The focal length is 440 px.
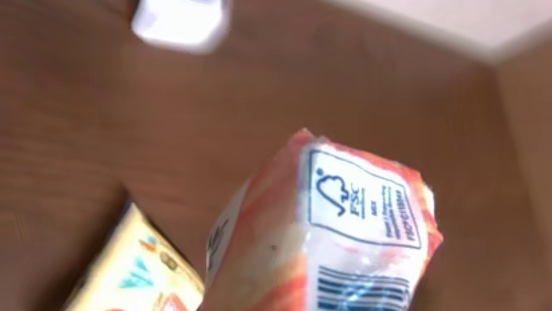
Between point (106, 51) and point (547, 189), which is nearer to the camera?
point (106, 51)

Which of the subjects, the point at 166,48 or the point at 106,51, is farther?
the point at 166,48

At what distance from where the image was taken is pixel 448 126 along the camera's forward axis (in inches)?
30.86

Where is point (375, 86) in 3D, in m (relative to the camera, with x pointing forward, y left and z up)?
(0.692, -0.159, 0.110)

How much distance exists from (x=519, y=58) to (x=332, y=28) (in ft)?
1.722

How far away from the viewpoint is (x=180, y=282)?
0.388 meters

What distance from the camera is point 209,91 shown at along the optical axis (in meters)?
0.506

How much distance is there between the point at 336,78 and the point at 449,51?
0.353 meters

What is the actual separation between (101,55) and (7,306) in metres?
0.244

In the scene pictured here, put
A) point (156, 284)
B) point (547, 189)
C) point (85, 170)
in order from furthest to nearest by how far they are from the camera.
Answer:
point (547, 189)
point (85, 170)
point (156, 284)

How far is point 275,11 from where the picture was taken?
0.605 m

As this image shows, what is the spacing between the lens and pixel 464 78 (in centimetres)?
86.8

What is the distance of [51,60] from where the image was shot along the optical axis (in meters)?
0.410

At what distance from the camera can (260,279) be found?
0.225 ft

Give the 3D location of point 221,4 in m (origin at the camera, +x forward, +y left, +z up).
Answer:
(0.468, 0.059, 0.164)

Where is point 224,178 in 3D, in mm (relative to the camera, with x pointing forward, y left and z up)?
(486, 57, -26)

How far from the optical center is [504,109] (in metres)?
0.932

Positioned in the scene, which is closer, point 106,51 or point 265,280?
point 265,280

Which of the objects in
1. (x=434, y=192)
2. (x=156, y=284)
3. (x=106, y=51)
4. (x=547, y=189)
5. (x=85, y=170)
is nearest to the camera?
(x=156, y=284)

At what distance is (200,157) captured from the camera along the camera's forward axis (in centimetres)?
47.5

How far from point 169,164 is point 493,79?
2.571 feet

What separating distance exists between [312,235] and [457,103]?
83.5 centimetres

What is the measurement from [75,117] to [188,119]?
0.381ft
